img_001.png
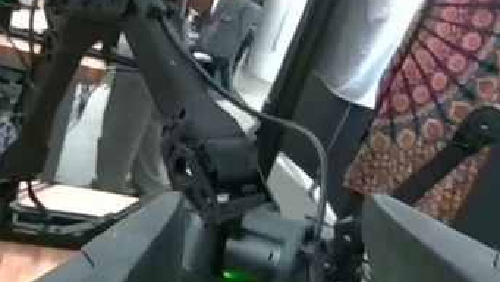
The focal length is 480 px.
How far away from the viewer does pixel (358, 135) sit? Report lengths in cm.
318.3 cm or so.
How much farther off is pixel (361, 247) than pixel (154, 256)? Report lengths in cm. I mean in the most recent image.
Something like 77.8 cm.
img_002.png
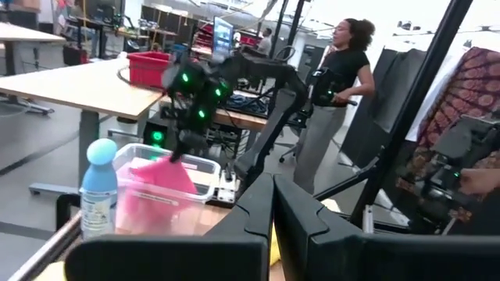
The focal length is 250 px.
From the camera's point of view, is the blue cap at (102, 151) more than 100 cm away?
nope
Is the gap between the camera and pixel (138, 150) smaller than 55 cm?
nope
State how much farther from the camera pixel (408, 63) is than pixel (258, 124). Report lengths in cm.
That's about 147.0 cm.
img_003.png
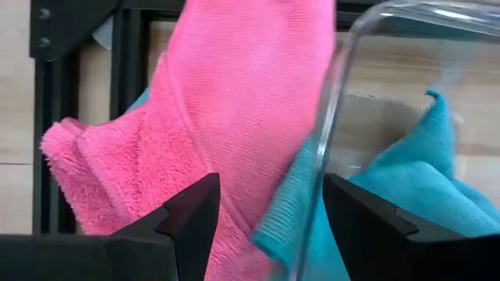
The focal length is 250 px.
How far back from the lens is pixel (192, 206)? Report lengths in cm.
Around 7.3 cm.
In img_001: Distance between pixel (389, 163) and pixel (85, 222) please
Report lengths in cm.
Close to 233.3 cm.
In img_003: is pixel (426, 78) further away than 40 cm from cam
nope
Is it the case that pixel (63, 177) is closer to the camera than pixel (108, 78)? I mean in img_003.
yep
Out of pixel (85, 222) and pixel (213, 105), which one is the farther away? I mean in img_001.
It's pixel (85, 222).
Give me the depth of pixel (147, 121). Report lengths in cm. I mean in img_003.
It's 15.5 cm away.
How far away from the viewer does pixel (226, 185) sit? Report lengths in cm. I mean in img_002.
84.8 cm.
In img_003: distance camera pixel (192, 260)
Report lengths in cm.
That's 7.0 cm.
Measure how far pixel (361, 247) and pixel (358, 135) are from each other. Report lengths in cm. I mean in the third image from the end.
I'd say 239.6 cm.
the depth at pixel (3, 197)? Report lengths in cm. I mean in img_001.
The depth is 66.8 cm.
